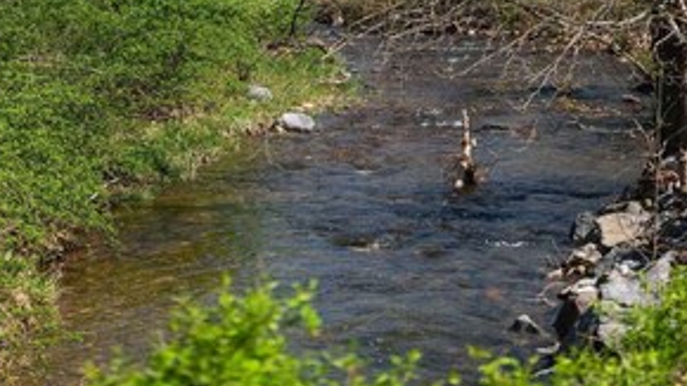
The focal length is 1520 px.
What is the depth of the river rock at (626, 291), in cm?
847.7
